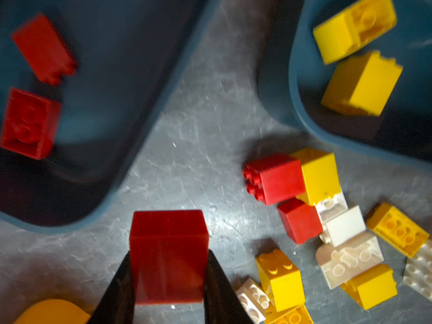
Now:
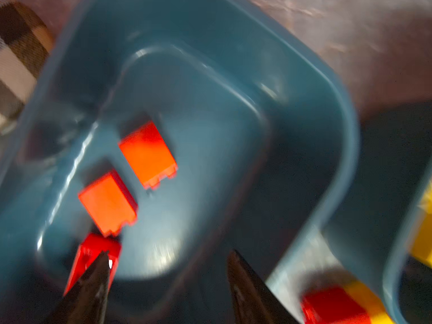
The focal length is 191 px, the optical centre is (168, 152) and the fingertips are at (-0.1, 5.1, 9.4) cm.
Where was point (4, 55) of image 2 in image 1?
out of view
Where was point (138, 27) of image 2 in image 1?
out of view
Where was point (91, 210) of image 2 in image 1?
[26, 53]
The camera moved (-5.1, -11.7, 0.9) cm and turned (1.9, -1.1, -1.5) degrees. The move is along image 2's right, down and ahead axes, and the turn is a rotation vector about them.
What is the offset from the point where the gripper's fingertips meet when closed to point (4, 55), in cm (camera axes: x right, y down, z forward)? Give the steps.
Match in image 1: out of view, so can't triangulate
Estimated depth ≈ 11.5 cm
Right of the camera ≈ -9.9 cm
Down from the camera ≈ -5.5 cm
From the fingertips = (right, down, depth) - fingertips = (-9.9, -5.5, 11.5) - (-0.1, 5.1, 9.4) = (-9.8, -10.6, 2.1) cm
Is that point where the fingertips would close? no
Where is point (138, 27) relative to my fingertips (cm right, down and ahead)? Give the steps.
Match in image 1: out of view, so can't triangulate
Estimated depth ≈ 12.1 cm
Right of the camera ≈ -1.9 cm
Down from the camera ≈ -7.4 cm
From the fingertips = (right, down, depth) - fingertips = (-1.9, -7.4, 12.1) - (-0.1, 5.1, 9.4) = (-1.8, -12.5, 2.7) cm
Is that point where the fingertips would close? no
